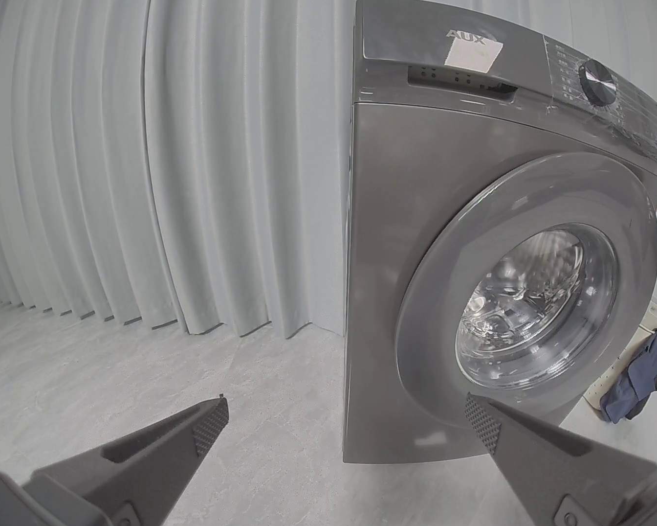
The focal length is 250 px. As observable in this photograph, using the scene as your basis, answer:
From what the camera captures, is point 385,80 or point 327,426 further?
point 327,426

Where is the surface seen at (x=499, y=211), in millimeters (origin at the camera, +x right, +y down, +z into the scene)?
(177, -55, 230)

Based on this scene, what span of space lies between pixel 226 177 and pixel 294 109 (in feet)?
0.99

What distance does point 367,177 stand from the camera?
260 millimetres

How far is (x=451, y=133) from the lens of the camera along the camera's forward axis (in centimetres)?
23.0

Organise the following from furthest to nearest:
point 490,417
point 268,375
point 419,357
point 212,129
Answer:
point 268,375 > point 212,129 > point 419,357 > point 490,417

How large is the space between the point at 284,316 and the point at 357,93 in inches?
32.43

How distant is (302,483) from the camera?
0.48 m

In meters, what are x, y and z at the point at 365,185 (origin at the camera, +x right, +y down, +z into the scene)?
(0.039, -0.083, 0.263)

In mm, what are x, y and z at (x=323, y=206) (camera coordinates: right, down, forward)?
(-15, -177, 788)

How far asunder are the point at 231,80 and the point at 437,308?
0.85m

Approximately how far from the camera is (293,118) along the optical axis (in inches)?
28.46

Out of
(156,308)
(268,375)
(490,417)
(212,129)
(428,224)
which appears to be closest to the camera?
(490,417)

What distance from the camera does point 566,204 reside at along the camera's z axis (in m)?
0.22

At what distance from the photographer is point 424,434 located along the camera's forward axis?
0.44m

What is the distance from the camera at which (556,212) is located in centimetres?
22.7

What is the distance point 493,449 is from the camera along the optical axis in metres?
0.07

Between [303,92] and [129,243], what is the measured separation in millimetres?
819

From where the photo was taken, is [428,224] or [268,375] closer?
[428,224]

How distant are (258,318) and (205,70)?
898 millimetres

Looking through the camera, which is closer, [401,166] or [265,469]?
[401,166]

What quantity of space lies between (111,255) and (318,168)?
923 mm

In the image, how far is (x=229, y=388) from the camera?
0.74m
